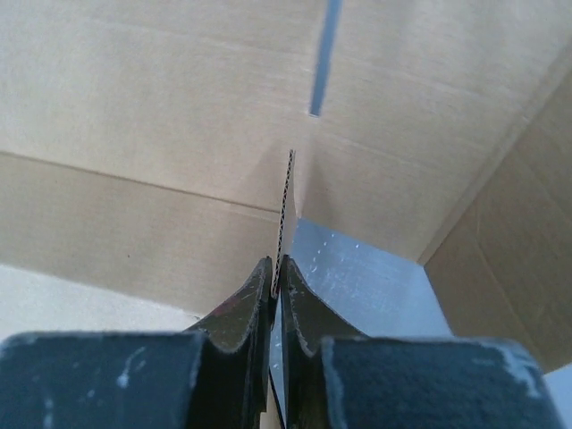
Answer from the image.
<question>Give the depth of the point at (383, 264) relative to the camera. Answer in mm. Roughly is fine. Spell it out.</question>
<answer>Two hundred fifty-six millimetres</answer>
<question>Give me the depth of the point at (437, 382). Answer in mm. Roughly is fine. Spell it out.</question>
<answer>Thirty-one millimetres</answer>
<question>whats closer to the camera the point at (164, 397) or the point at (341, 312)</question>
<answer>The point at (164, 397)</answer>
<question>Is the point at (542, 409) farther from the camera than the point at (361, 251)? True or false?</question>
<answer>False</answer>
